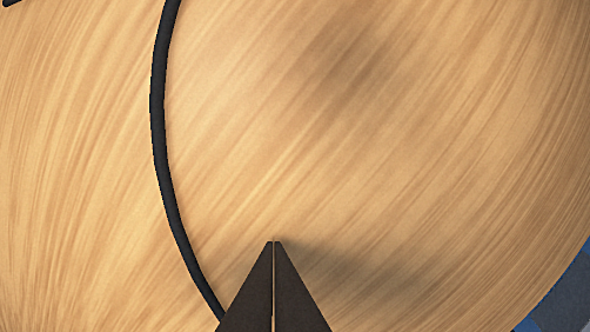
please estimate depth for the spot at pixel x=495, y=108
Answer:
10.8 cm
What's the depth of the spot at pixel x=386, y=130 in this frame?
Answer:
10.7 cm
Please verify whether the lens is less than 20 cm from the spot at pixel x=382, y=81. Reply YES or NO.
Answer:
YES
